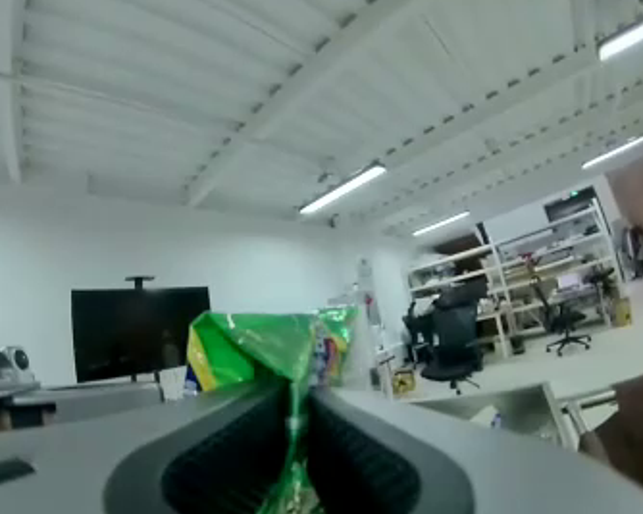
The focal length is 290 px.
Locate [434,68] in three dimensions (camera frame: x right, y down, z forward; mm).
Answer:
(926, -1487, 1985)

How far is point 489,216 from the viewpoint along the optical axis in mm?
4255

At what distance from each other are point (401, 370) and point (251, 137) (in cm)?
339.2

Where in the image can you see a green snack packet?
(262, 366)

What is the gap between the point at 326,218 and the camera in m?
4.421

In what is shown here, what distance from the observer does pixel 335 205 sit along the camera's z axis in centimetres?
410.8

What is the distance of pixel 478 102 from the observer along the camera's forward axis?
8.143 feet

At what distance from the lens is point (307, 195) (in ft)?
11.795

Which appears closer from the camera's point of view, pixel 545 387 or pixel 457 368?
pixel 545 387

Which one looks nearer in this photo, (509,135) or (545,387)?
(545,387)

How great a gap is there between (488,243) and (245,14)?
4542 millimetres

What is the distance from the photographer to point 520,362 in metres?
3.269

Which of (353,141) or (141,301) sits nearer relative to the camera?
(141,301)

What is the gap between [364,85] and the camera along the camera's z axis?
2061mm

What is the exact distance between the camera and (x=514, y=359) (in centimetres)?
350.1

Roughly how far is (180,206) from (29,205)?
5.061ft

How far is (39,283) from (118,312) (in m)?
0.799

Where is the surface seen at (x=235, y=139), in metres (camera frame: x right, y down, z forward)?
(-0.733, -1.011, 2.307)
